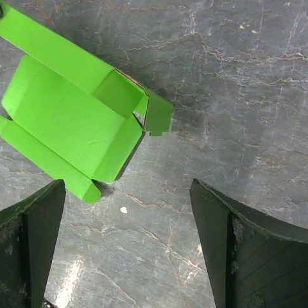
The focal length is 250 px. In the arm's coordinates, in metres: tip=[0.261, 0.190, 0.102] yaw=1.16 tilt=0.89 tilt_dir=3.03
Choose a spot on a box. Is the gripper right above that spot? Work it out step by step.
Box: at (68, 122)
Going straight down, the gripper lands at: (160, 168)
Offset right in the picture ≈ -0.088 m
Offset up in the picture ≈ 0.045 m
Picture right, in the arm's axes = (cos(yaw), sin(yaw)) = (cos(1.16), sin(1.16)) = (0.399, 0.917)
Picture up, in the arm's axes = (-sin(yaw), cos(yaw)) = (-0.917, 0.399)
Move = offset right * picture right + offset up * picture up = -0.088 * (0.399, 0.917) + 0.045 * (-0.917, 0.399) = (-0.076, -0.063) m
Goal = tip + move = (0.261, 0.190) + (-0.076, -0.063) = (0.185, 0.127) m
Length of the move = sqrt((-0.076)^2 + (-0.063)^2) = 0.099 m
Lined up (within 0.02 m)? 0.099 >= 0.02, so no
